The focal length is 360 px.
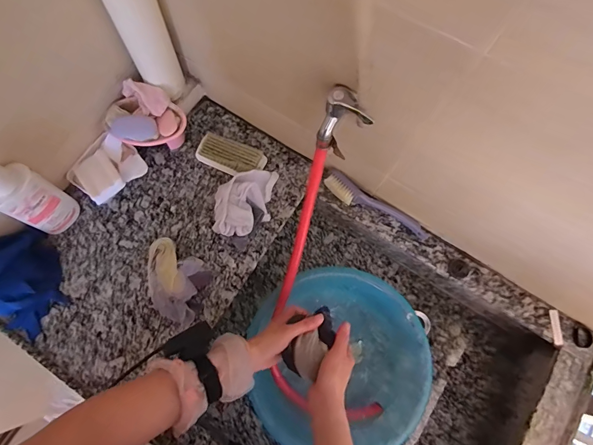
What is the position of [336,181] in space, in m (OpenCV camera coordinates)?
(0.076, -0.080, 0.720)

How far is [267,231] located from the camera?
2.327 ft

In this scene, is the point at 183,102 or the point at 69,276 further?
the point at 183,102

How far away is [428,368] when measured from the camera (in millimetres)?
731

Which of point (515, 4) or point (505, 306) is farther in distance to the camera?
point (505, 306)

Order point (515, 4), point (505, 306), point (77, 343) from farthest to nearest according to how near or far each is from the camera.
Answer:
point (505, 306) → point (77, 343) → point (515, 4)

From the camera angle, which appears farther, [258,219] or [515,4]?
[258,219]

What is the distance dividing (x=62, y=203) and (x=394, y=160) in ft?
1.91

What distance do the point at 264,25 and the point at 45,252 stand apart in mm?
580

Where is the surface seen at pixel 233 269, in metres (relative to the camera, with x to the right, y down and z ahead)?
(-0.122, 0.089, 0.683)

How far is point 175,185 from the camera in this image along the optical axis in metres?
0.72

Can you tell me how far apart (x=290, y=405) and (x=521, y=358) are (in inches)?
19.91

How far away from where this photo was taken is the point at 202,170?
0.73 metres

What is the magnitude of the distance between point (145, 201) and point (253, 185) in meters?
0.23

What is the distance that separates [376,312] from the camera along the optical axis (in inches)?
31.78

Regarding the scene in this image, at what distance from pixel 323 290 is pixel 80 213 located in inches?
20.30

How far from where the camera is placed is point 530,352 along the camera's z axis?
0.81 m

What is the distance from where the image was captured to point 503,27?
1.081 feet

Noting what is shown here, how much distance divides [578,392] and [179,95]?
913 mm

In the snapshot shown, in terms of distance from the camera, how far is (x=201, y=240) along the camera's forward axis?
69.4 centimetres

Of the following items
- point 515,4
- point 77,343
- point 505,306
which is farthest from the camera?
point 505,306

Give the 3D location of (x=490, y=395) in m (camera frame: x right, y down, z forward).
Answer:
(0.415, 0.374, 0.819)

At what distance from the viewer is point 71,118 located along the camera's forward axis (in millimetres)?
610
